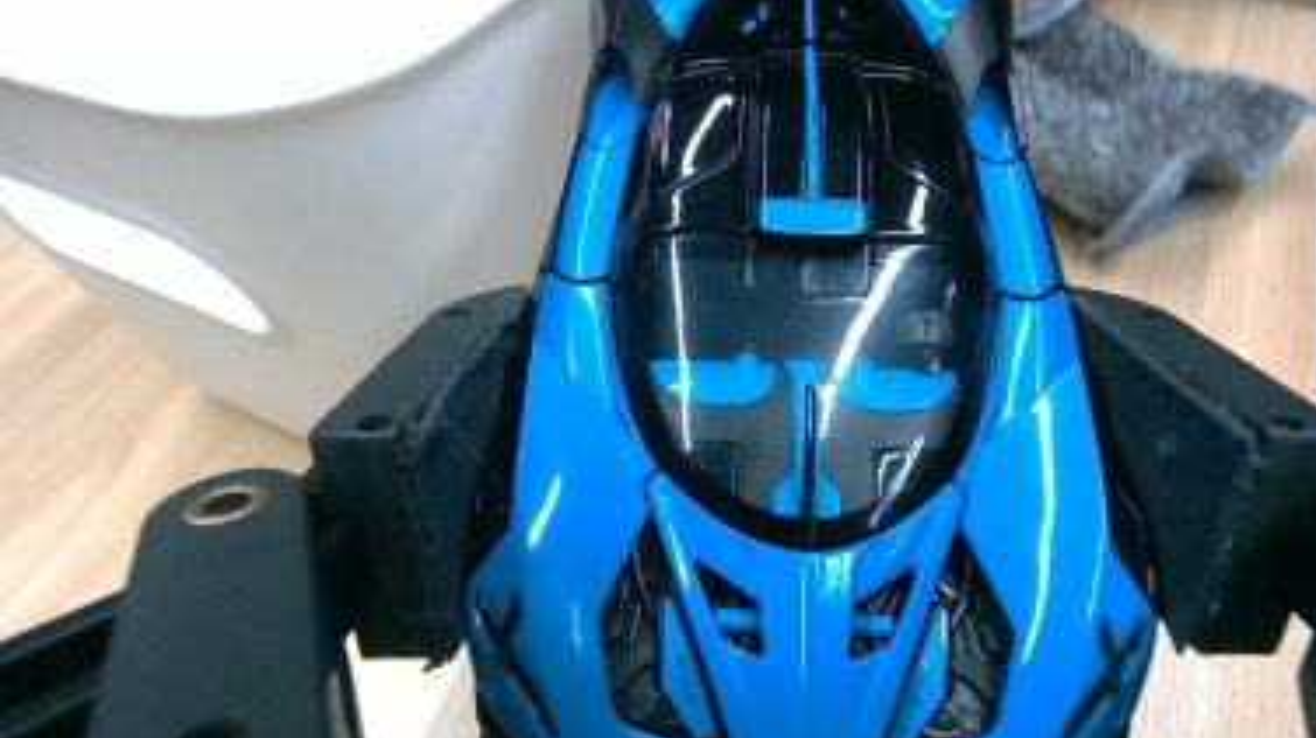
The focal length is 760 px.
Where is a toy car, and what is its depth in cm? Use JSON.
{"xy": [806, 568], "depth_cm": 7.4}
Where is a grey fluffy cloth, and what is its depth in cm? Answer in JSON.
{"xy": [1153, 131], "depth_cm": 30.9}
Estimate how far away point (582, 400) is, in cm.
8.1
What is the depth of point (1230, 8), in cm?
39.4
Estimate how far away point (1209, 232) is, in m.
0.295
